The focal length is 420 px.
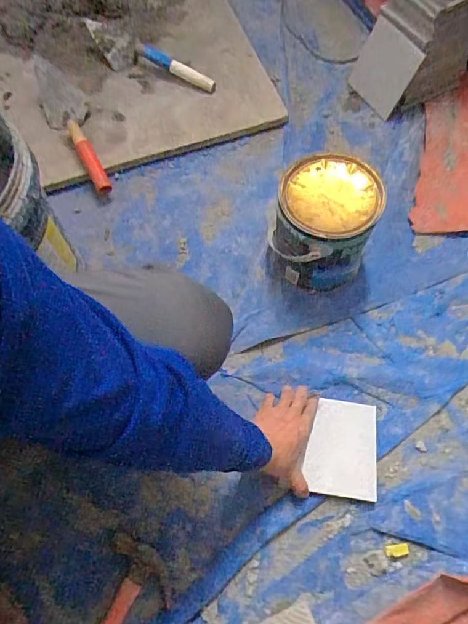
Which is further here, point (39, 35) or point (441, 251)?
point (39, 35)

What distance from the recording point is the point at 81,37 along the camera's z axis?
108.5 centimetres

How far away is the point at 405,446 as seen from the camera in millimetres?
687

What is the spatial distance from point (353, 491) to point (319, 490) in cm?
5.1

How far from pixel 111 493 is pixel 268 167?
0.713m

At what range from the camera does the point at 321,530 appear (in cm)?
64.1

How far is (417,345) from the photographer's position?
75.0 cm

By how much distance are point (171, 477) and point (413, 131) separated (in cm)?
86.2

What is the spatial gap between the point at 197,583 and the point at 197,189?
0.732m

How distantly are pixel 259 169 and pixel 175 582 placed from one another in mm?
784

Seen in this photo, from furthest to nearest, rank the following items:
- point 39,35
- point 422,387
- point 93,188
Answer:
point 39,35, point 93,188, point 422,387

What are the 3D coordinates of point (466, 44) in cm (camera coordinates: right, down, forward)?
(49.3, -56.8, 89.2)

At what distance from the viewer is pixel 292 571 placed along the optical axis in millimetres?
619

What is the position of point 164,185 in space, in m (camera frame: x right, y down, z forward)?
(-0.155, -0.282, 0.940)

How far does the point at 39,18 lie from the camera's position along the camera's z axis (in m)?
1.162

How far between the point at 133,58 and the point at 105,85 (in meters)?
0.096

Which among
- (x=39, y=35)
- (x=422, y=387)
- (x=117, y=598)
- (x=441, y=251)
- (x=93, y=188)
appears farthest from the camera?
(x=39, y=35)

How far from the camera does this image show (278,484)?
0.661 meters

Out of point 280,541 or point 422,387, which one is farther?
point 422,387

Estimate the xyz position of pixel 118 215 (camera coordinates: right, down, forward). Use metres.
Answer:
(-0.247, -0.206, 0.902)

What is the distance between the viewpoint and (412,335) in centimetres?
76.1

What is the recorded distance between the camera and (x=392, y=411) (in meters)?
0.709
